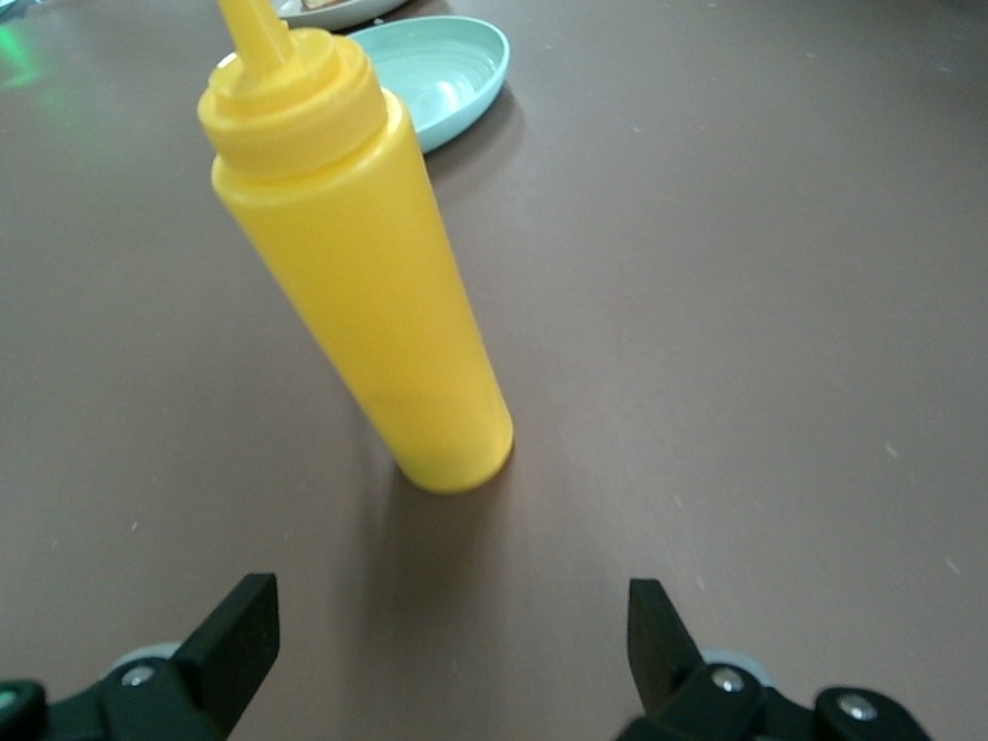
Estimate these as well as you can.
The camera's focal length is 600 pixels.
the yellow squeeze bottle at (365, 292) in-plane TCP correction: Left by 0.8 inches and up by 3.2 inches.
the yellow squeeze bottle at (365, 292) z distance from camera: 5.6 inches.
